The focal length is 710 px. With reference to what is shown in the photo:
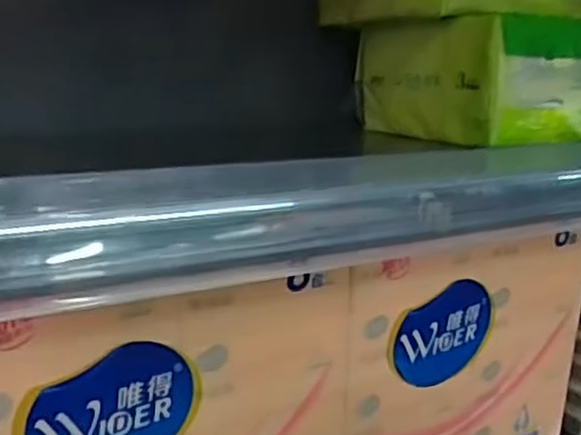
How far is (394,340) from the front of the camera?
50.9 centimetres

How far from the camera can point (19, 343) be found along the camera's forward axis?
378 mm

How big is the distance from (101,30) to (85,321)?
62.39 inches

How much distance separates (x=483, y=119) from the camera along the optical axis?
56.2 cm

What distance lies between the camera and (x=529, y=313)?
586 millimetres

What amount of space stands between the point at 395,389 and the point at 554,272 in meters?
0.180

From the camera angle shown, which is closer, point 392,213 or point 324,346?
point 392,213

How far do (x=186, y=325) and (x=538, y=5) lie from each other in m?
0.420

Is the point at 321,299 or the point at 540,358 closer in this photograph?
the point at 321,299

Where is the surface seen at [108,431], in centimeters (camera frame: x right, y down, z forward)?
(-10.6, 12.5, 41.3)

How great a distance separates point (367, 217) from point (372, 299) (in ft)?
0.406

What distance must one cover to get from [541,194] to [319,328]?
6.68 inches

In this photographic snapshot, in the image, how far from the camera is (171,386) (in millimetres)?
427

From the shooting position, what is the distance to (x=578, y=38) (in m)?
0.588

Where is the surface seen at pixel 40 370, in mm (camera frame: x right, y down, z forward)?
(-135, 83, 387)

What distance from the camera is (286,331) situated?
1.523 ft

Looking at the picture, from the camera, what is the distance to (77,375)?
0.398m

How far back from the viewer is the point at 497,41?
21.40 inches

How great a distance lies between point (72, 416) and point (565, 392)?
1.465 ft

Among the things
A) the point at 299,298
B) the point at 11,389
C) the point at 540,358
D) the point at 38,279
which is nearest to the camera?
the point at 38,279

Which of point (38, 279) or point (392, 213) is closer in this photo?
point (38, 279)

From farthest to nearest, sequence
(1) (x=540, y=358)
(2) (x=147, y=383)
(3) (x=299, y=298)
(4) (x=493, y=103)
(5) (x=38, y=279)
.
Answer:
(1) (x=540, y=358) → (4) (x=493, y=103) → (3) (x=299, y=298) → (2) (x=147, y=383) → (5) (x=38, y=279)

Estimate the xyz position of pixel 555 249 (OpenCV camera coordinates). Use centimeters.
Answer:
(22.1, 2.7, 57.8)
